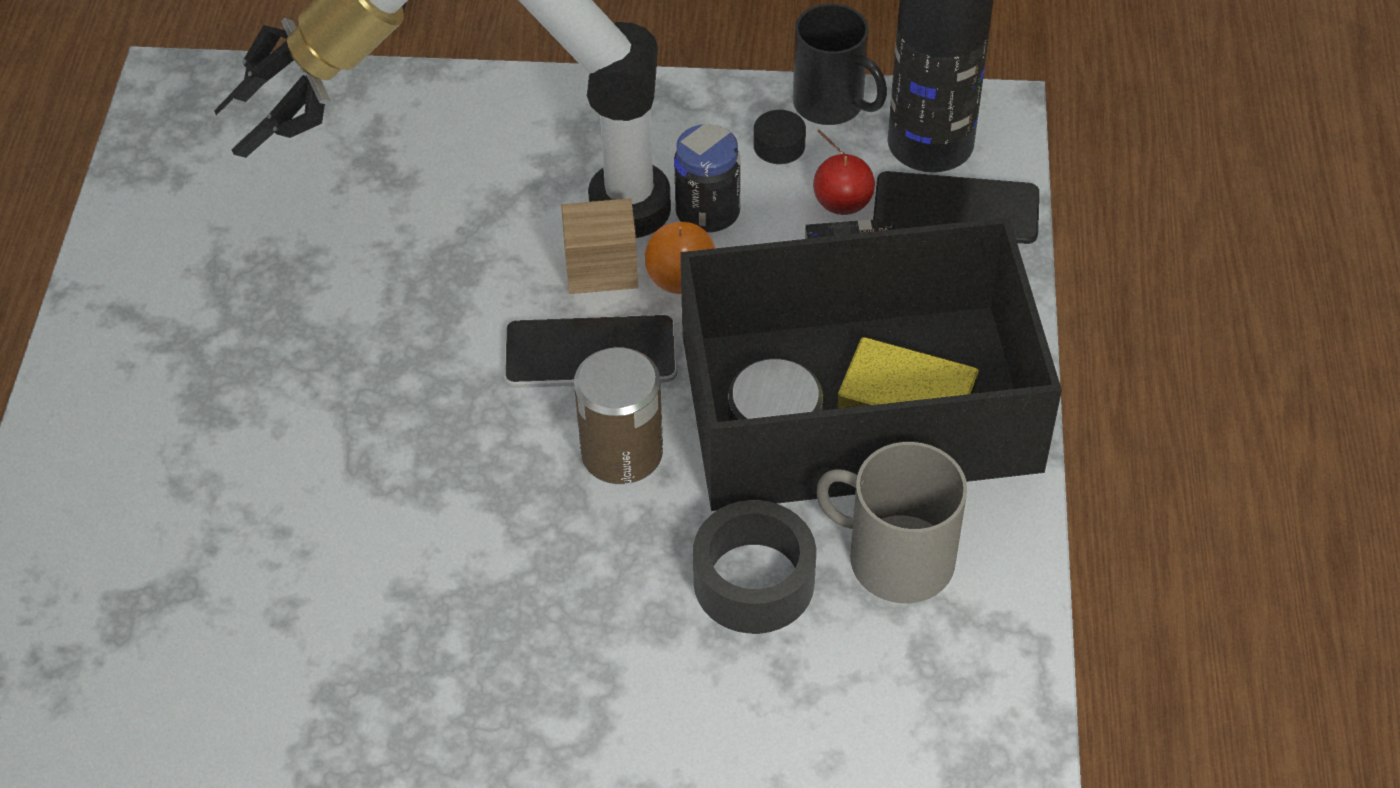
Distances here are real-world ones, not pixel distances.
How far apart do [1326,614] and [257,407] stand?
1318 mm

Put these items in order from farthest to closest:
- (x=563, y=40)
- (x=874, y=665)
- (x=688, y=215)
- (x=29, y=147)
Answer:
(x=29, y=147) → (x=688, y=215) → (x=563, y=40) → (x=874, y=665)

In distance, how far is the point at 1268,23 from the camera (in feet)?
10.190

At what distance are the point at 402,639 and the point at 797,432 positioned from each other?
14.80 inches

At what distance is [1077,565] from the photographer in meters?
2.516

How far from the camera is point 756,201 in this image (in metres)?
2.041

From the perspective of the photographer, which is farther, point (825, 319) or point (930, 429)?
point (825, 319)

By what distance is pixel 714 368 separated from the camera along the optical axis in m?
1.908

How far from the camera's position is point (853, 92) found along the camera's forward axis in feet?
6.824

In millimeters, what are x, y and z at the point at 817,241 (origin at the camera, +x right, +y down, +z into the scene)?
(105, -137, 1847)

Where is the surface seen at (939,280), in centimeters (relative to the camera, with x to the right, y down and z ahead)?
(22.2, -10.5, 190.9)

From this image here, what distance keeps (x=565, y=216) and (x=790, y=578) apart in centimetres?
44.1

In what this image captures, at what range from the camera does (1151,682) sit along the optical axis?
2.415 metres

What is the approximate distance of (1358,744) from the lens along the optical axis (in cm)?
236.3

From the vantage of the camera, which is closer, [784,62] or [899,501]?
[899,501]

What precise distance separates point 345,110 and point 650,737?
79.6 cm

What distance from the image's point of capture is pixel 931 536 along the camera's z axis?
5.500ft

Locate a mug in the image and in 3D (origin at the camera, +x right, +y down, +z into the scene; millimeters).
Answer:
(833, 65), at (132, -325, 2040)
